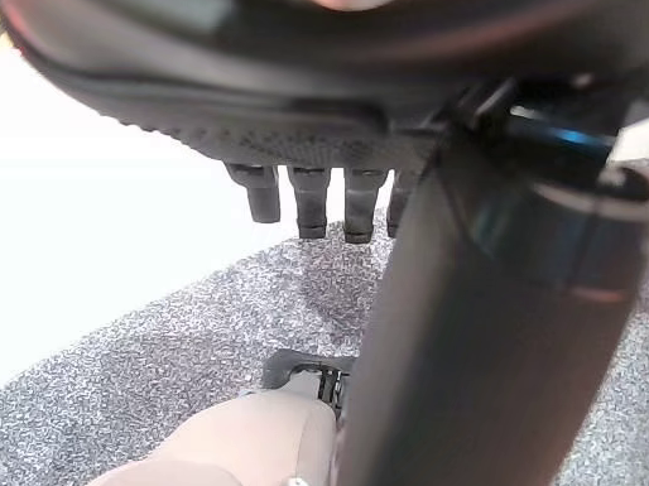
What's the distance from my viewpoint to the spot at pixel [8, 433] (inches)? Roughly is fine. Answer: I'd say 18 in.
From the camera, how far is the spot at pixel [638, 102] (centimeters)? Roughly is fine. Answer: Estimated at 6 cm.
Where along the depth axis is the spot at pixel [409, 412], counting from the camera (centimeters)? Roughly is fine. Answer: Roughly 6 cm from the viewpoint.
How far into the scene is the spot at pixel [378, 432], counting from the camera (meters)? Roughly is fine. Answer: I'd estimate 0.07 m.
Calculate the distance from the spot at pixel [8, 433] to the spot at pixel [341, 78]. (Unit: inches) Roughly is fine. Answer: Close to 24 in.
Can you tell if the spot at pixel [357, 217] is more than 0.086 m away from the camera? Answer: yes
